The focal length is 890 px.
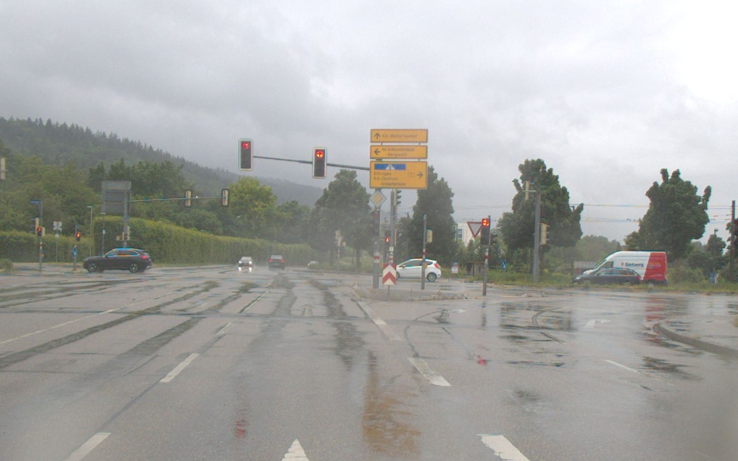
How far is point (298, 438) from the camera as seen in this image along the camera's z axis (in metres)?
7.40

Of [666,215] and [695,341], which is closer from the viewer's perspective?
[695,341]

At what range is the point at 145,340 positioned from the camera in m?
15.1

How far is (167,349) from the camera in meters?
13.7

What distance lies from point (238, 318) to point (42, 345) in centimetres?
692

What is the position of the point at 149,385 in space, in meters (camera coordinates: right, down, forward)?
(-2.49, 1.68, 9.95)

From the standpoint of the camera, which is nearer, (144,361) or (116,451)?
(116,451)

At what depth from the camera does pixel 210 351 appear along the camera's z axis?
1379 cm

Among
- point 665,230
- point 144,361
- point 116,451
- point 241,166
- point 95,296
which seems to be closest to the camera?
point 116,451

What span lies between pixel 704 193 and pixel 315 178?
41069mm

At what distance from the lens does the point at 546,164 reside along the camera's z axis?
7341 cm

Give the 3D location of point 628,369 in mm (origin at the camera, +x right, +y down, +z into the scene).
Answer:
(3909, 1993, 13409)

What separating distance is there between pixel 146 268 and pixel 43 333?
46.1m

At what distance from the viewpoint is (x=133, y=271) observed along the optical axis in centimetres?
6091

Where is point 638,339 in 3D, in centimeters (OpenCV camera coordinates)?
(602, 233, 1996)

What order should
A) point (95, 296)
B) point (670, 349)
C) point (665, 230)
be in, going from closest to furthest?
point (670, 349), point (95, 296), point (665, 230)

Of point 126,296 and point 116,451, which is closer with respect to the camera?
point 116,451

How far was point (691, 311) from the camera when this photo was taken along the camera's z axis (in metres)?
31.2

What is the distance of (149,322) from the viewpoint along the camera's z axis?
18712 millimetres

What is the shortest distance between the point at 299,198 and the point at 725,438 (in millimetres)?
32778

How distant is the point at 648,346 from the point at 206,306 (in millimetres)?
11722

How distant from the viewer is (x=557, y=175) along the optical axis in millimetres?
74460

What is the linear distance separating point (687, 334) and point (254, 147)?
23.6m
